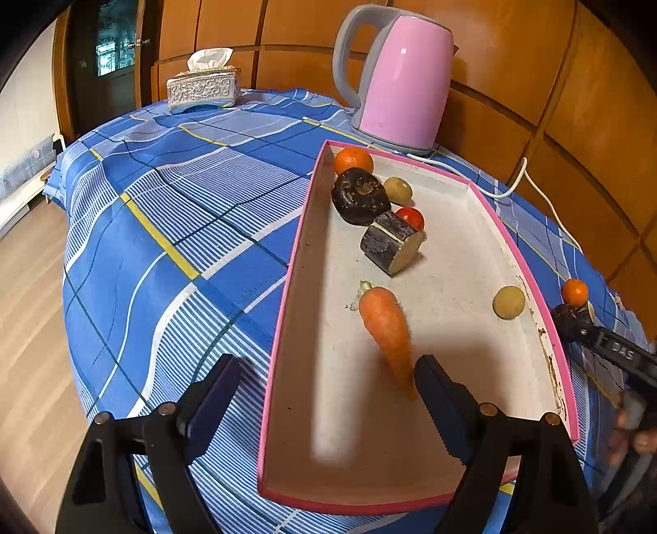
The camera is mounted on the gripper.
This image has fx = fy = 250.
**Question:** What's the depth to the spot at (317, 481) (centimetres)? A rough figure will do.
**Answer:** Approximately 8 centimetres

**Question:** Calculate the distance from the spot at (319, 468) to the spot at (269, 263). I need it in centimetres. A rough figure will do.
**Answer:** Approximately 12 centimetres

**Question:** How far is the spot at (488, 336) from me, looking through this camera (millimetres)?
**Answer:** Approximately 150 millimetres

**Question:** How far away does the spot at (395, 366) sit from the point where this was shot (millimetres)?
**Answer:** Approximately 119 millimetres

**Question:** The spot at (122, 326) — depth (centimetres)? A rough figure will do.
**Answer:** Approximately 14 centimetres

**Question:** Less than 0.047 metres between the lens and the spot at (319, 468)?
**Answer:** No

